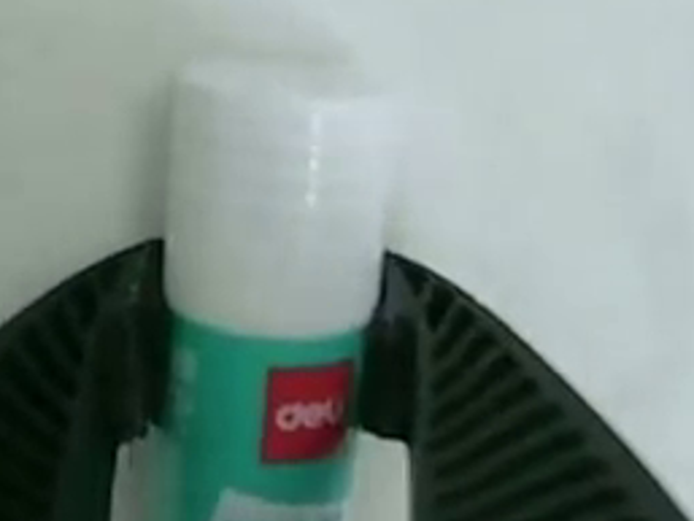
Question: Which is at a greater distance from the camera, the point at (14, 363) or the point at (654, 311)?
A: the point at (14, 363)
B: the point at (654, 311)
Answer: B

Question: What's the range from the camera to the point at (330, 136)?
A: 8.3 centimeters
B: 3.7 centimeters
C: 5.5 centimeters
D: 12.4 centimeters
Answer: D

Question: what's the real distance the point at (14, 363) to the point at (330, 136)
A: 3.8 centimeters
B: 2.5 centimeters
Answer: A

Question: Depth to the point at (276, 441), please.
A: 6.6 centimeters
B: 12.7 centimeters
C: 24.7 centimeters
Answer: B

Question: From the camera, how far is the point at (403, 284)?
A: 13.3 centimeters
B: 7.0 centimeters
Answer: A

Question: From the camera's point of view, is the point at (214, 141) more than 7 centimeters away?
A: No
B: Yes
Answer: B

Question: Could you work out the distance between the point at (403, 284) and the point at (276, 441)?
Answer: 2.1 centimeters

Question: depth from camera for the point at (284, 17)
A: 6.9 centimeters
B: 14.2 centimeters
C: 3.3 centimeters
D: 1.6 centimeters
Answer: B

